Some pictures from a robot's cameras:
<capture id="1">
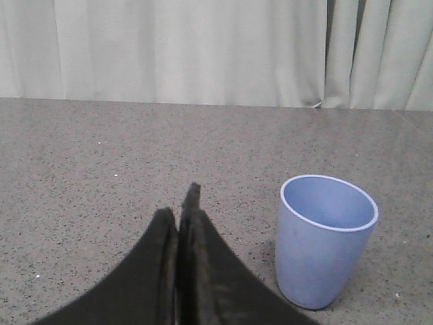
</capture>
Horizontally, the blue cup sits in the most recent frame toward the right.
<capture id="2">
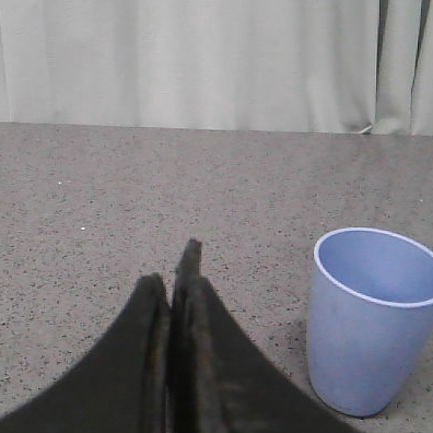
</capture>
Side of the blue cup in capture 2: right.
